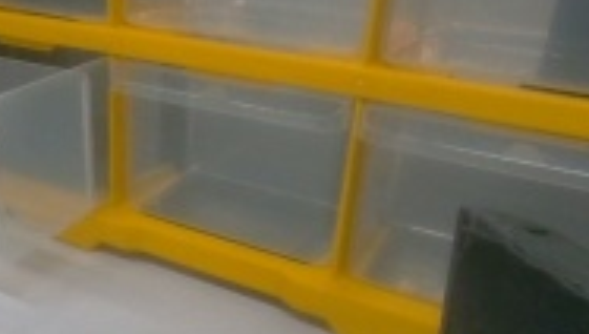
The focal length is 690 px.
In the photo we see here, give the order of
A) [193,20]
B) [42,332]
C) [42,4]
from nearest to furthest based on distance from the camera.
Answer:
[42,332] → [193,20] → [42,4]

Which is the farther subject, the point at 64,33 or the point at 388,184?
the point at 64,33

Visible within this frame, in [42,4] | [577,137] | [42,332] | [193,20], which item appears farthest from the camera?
[42,4]

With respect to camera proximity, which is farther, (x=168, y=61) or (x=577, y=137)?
(x=168, y=61)

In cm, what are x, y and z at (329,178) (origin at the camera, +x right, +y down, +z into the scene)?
(1.3, 0.5, 30.6)

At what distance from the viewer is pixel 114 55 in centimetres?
32.0

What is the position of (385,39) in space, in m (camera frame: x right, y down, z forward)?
(0.033, -0.049, 0.279)

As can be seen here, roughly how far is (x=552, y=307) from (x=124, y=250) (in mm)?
302

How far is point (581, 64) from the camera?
0.258 m

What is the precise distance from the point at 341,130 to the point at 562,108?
77 millimetres

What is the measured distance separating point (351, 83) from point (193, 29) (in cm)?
7.9

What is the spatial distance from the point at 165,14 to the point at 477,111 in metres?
0.142

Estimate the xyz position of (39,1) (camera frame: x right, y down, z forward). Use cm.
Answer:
(-13.1, -8.6, 33.9)

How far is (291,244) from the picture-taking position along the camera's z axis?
32.4 cm

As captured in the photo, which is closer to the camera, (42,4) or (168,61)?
(168,61)

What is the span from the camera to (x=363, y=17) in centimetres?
28.1

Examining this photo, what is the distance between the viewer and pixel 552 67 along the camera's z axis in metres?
0.261

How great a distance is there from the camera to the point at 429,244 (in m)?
0.298

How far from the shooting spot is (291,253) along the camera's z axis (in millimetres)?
326

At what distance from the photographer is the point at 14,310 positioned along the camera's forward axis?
299 mm

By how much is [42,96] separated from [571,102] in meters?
0.201

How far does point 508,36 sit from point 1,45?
0.810ft

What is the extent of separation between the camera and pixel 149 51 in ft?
1.020
